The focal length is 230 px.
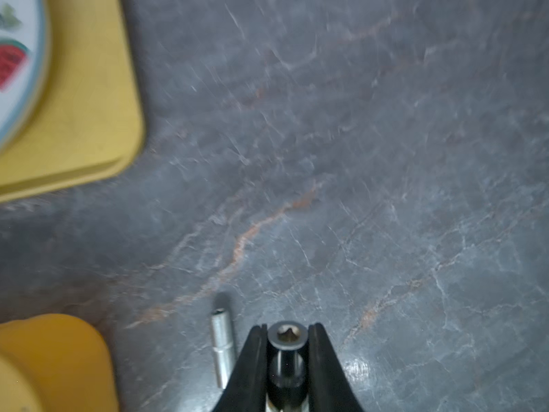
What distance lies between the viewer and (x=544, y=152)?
0.183 meters

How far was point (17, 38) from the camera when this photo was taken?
0.177 m

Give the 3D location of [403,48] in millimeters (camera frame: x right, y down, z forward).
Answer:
(109, -124, 189)

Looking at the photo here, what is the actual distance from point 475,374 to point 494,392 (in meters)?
0.021

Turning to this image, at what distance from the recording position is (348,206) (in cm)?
18.3

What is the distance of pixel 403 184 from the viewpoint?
18.4cm

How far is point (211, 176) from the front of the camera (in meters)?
0.185

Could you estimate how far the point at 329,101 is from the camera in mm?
187

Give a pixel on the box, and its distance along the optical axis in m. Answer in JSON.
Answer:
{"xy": [52, 353], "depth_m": 0.136}

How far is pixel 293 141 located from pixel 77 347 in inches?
7.66

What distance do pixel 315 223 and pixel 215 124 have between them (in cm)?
10.9

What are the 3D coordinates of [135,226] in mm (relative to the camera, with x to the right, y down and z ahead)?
(-107, 14, 184)

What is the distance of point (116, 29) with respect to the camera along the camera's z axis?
181mm

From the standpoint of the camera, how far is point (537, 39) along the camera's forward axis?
18.8 centimetres

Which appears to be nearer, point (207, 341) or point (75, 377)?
point (75, 377)

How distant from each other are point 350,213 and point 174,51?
7.37 inches

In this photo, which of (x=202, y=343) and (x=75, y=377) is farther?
(x=202, y=343)
